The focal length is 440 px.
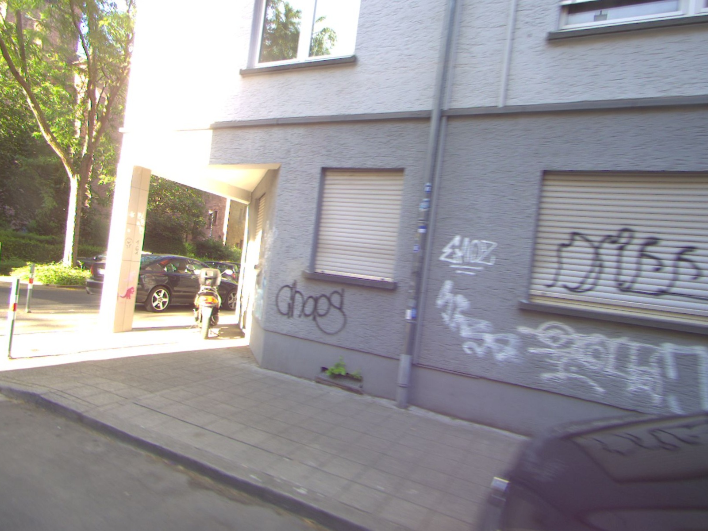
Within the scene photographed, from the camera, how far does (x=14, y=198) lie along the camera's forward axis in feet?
65.7

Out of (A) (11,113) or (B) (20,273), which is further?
(A) (11,113)

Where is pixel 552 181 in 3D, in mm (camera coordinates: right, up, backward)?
(2115, 866, -4725)

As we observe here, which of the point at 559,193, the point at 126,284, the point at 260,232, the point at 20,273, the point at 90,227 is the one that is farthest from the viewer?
the point at 90,227

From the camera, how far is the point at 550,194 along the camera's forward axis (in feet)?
15.5

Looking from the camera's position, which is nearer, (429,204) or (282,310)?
(429,204)

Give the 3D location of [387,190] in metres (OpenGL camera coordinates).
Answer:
(0.42, 0.89, -5.47)

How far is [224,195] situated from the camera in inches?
378

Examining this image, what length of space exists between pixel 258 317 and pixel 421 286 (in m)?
2.85

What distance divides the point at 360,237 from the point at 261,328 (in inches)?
80.4

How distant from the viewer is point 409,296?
5177mm

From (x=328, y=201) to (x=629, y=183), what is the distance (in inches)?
135

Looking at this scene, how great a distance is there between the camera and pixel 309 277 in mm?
5697

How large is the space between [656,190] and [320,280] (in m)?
3.76

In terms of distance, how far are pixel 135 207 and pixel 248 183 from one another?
2.37 metres

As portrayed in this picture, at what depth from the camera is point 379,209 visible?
5.54 m

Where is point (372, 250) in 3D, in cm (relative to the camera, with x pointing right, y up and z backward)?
(23, 18, -554)

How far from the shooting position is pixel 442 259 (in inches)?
197

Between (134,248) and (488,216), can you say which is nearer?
(488,216)

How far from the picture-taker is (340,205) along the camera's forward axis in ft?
19.0

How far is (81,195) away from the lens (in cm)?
1658

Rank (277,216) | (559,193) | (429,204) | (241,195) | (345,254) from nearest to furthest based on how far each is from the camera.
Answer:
(559,193) < (429,204) < (345,254) < (277,216) < (241,195)

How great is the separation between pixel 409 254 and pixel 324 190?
4.92ft
